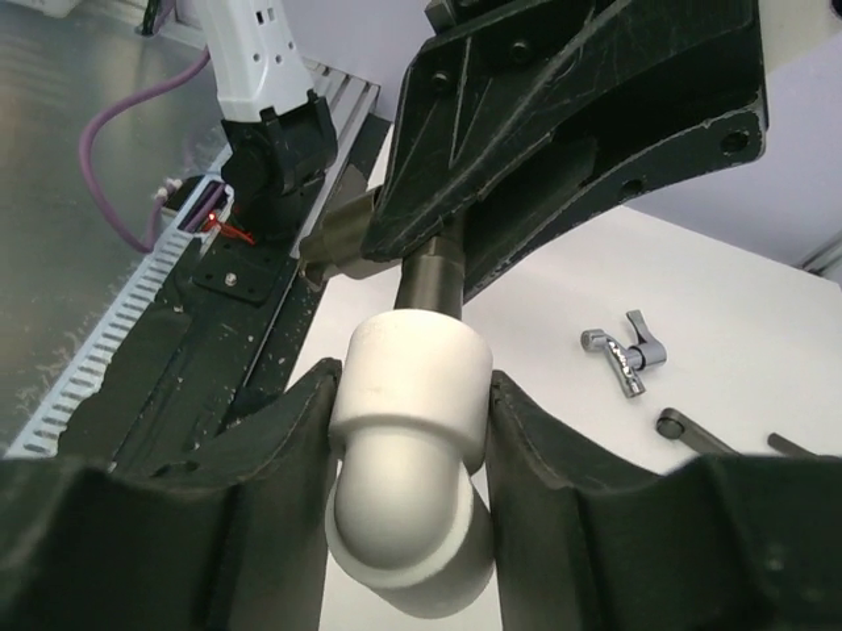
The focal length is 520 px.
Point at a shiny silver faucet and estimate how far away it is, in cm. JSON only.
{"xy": [647, 354], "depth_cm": 54.0}
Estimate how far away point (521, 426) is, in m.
0.098
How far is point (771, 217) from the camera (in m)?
0.762
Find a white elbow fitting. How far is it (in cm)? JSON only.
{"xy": [408, 519], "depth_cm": 10.0}
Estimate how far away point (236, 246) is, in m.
0.498
